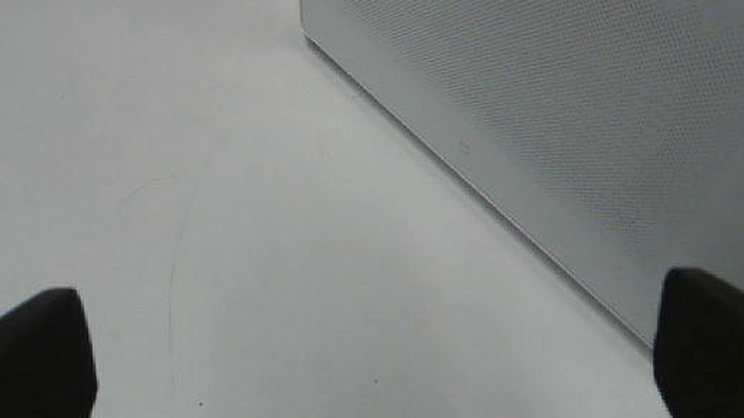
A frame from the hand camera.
**Question:** Camera-to-microwave at (602, 31) range?
**Answer:** The camera is 0.311 m from the microwave at (602, 31).

**Question:** How much lateral travel brings the tool tip in line with the microwave at (602, 31)?
**Answer:** Maybe 0.101 m right.

**Question:** For alignment with the microwave at (602, 31), how much vertical motion in the tool frame does the gripper need?
**Answer:** Offset is 0.017 m up.

